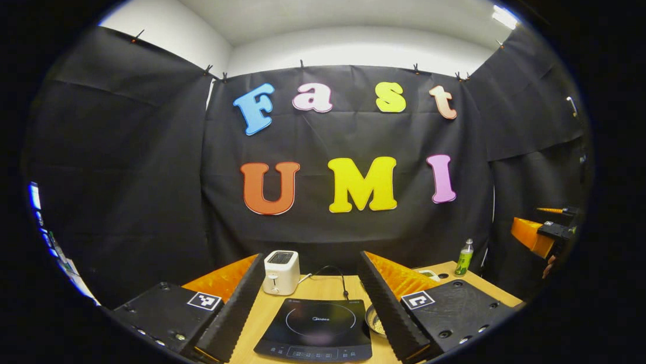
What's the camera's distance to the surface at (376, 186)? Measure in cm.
Around 88.0 cm.
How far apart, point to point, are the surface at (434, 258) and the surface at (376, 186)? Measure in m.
Somewhere around 0.560 m.
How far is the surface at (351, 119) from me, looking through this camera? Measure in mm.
About 910 mm.
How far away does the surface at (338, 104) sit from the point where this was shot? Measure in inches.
Roughly 36.1 in from the viewpoint.
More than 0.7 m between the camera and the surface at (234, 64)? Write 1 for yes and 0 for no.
1
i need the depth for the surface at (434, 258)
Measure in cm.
It's 79.2 cm away.
